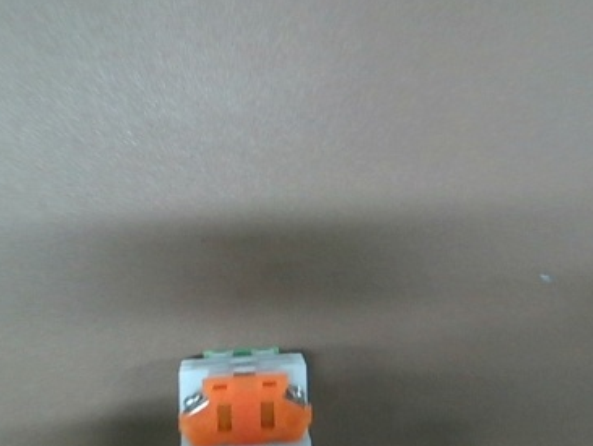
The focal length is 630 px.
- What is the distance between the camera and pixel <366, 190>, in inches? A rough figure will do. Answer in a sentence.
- Seen from the camera, pixel <366, 190> lies at a depth of 8 in.
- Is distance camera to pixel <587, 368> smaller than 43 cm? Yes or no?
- Yes
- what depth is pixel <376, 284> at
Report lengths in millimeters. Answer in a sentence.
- The estimated depth of pixel <376, 284> from the camera is 201 mm.
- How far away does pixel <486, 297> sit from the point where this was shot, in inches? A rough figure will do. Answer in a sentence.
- Pixel <486, 297> appears at a camera distance of 8 in.
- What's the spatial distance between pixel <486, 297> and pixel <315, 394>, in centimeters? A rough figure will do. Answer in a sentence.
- Between pixel <486, 297> and pixel <315, 394>, the distance is 6 cm.
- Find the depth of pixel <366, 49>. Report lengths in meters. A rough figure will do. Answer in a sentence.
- The distance from the camera to pixel <366, 49> is 0.19 m.
